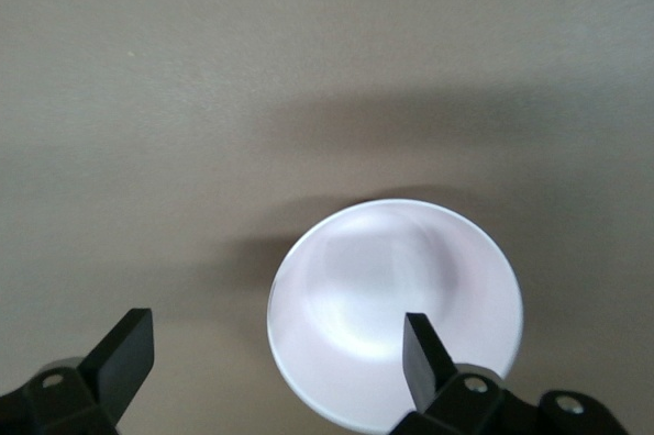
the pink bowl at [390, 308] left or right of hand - right
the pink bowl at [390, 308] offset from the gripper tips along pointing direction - 7.5 centimeters
